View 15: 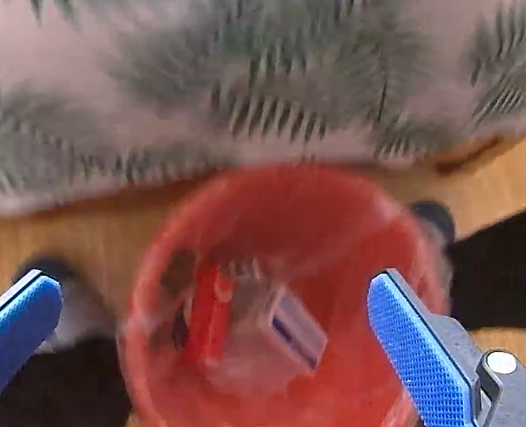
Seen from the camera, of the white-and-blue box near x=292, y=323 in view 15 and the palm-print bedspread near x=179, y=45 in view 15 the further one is the white-and-blue box.
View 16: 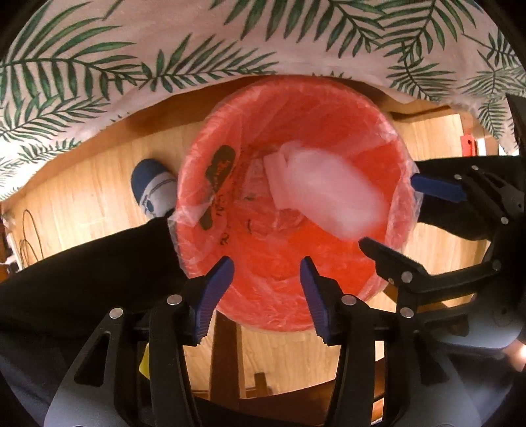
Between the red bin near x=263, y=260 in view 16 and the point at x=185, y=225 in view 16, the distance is 7.7 in.
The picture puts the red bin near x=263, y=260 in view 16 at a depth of 14.0 in.
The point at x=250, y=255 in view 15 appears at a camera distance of 22.2 in.
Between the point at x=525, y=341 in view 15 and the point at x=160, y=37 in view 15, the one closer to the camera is the point at x=160, y=37 in view 15.
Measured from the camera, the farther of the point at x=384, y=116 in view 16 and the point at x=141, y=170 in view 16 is the point at x=141, y=170 in view 16.
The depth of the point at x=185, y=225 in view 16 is 7.5 in.
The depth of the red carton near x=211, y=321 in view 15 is 21.0 in.
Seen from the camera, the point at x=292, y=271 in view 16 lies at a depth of 13.2 in.
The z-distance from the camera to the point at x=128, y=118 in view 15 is 9.1 in.
